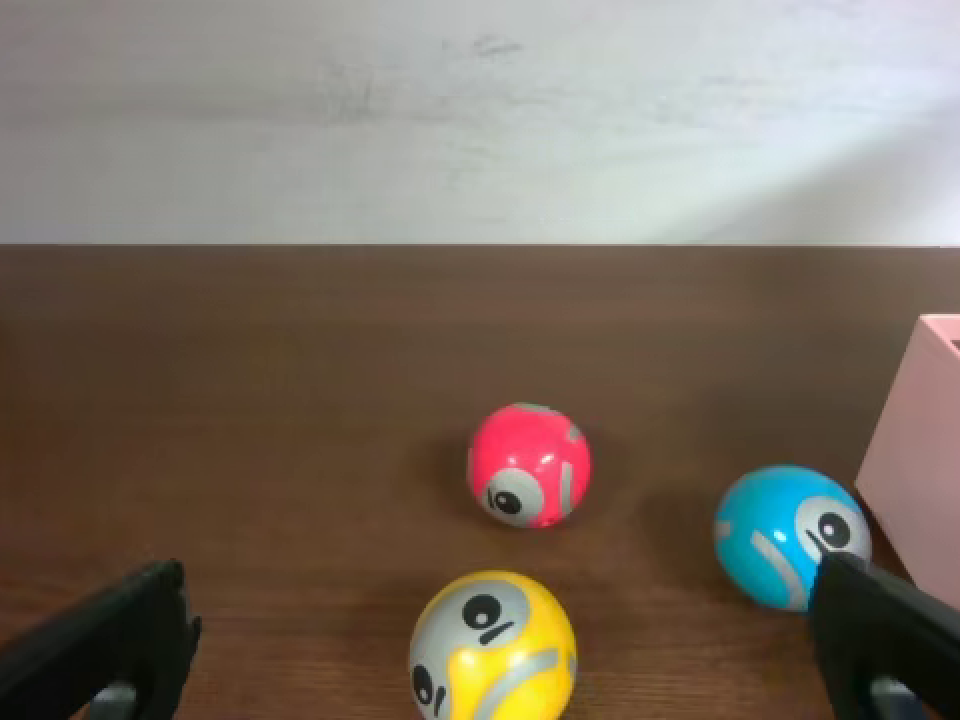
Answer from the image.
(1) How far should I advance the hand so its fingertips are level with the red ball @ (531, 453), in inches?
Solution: 6.8 in.
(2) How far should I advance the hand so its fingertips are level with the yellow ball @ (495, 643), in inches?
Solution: 2.9 in.
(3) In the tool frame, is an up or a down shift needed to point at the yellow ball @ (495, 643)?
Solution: Down.
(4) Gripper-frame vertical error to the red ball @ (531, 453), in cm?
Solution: 9.2 cm down.
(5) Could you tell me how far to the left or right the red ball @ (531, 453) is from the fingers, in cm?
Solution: 1.0 cm to the right.
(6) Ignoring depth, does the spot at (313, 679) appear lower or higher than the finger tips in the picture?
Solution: Lower.
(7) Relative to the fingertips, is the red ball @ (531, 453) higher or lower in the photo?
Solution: Higher.
